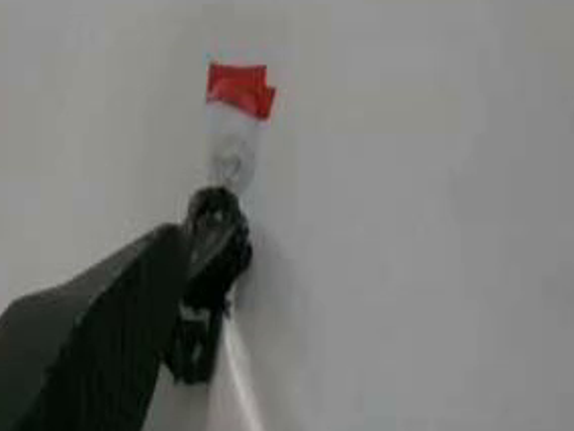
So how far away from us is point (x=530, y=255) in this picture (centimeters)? 43.9cm
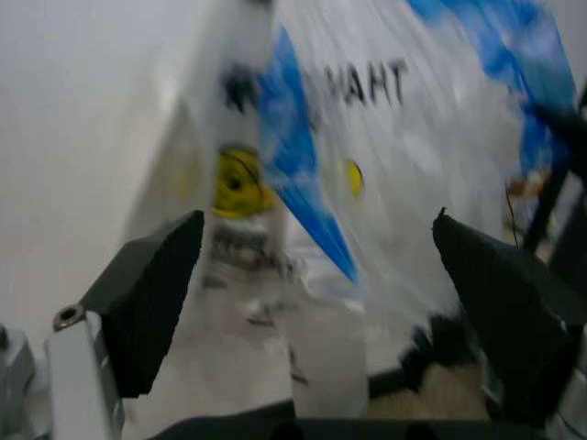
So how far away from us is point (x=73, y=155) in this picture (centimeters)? 29.0cm
